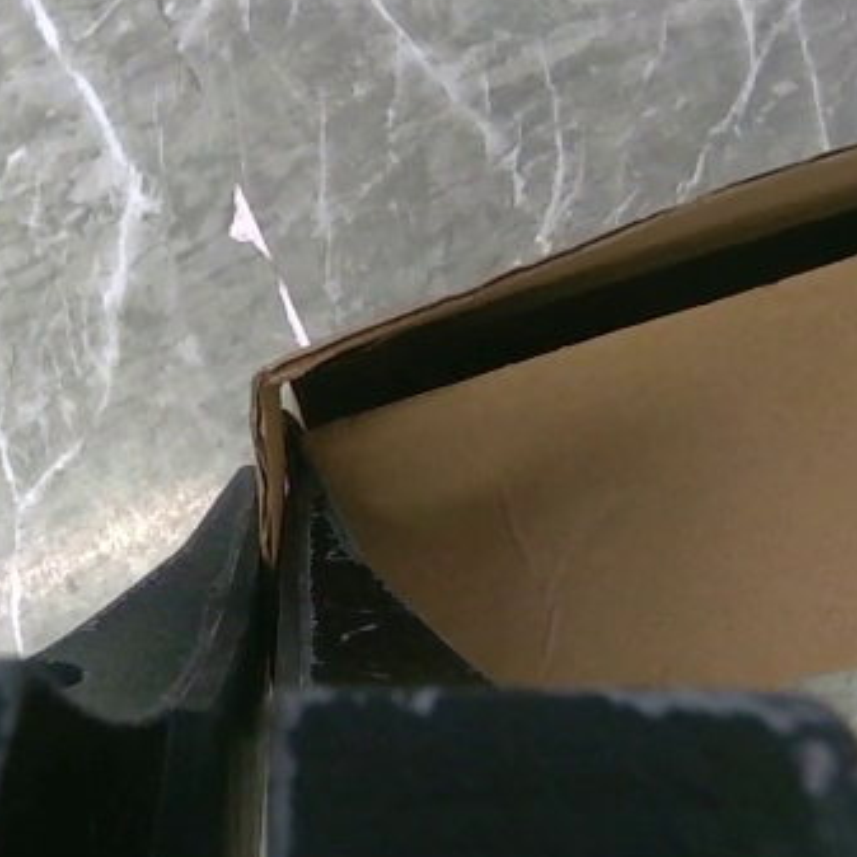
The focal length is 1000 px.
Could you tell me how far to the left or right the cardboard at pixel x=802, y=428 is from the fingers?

right 8.3cm

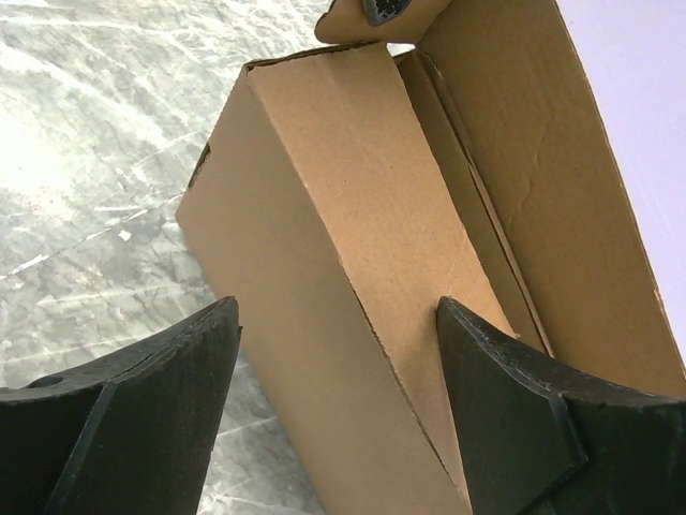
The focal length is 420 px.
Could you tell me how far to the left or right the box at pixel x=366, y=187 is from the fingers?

right 1.0cm

